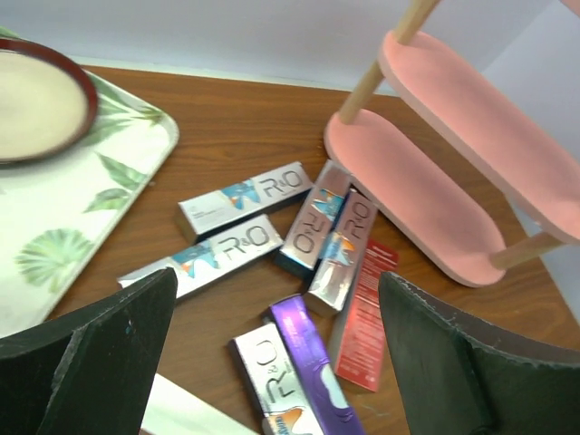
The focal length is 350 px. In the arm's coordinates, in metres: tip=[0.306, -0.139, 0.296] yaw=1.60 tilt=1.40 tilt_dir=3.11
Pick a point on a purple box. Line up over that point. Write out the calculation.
Purple box: pixel (337, 417)
Going straight down, the gripper lands at: (191, 373)
Offset right in the image ≈ 0.149 m
Offset up in the image ≈ -0.041 m
Image right, in the arm's axes = (cos(yaw), sin(yaw)) = (cos(1.60), sin(1.60)) = (-0.029, 1.000)
Image up, in the arm's axes = (-sin(yaw), cos(yaw)) = (-1.000, -0.029)
Move = offset right * image right + offset up * image up = 0.149 * (-0.029, 1.000) + (-0.041) * (-1.000, -0.029) = (0.037, 0.150) m
Goal = tip + move = (0.306, -0.139) + (0.037, 0.150) = (0.343, 0.011) m
Length of the move = sqrt(0.037^2 + 0.150^2) = 0.154 m
Lined up before moving (within 0.02 m)? 0.154 >= 0.02, so no
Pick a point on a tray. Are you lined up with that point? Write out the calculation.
Tray: pixel (63, 203)
Going straight down, the gripper lands at: (191, 373)
Offset right in the image ≈ -0.169 m
Offset up in the image ≈ 0.170 m
Image right, in the arm's axes = (cos(yaw), sin(yaw)) = (cos(1.60), sin(1.60)) = (-0.029, 1.000)
Image up, in the arm's axes = (-sin(yaw), cos(yaw)) = (-1.000, -0.029)
Move = offset right * image right + offset up * image up = -0.169 * (-0.029, 1.000) + 0.170 * (-1.000, -0.029) = (-0.165, -0.174) m
Goal = tip + move = (0.306, -0.139) + (-0.165, -0.174) = (0.141, -0.313) m
Length of the move = sqrt((-0.165)^2 + (-0.174)^2) = 0.240 m
Lined up (within 0.02 m)? 0.240 >= 0.02, so no
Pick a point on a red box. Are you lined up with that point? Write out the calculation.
Red box: pixel (357, 343)
Going straight down, the gripper lands at: (191, 373)
Offset right in the image ≈ 0.184 m
Offset up in the image ≈ 0.037 m
Image right, in the arm's axes = (cos(yaw), sin(yaw)) = (cos(1.60), sin(1.60)) = (-0.029, 1.000)
Image up, in the arm's axes = (-sin(yaw), cos(yaw)) = (-1.000, -0.029)
Move = offset right * image right + offset up * image up = 0.184 * (-0.029, 1.000) + 0.037 * (-1.000, -0.029) = (-0.042, 0.183) m
Goal = tip + move = (0.306, -0.139) + (-0.042, 0.183) = (0.264, 0.044) m
Length of the move = sqrt((-0.042)^2 + 0.183^2) = 0.188 m
Lined up (within 0.02 m)? 0.188 >= 0.02, so no
